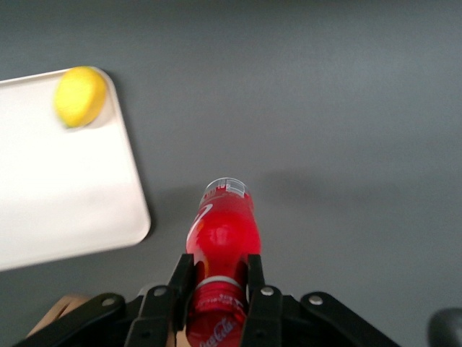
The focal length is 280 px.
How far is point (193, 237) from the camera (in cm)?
17.6
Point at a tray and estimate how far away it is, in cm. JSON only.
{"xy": [73, 202], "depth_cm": 42.3}
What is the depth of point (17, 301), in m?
0.454
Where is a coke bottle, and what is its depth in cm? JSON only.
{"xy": [224, 235], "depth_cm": 16.8}
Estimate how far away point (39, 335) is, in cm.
8.7
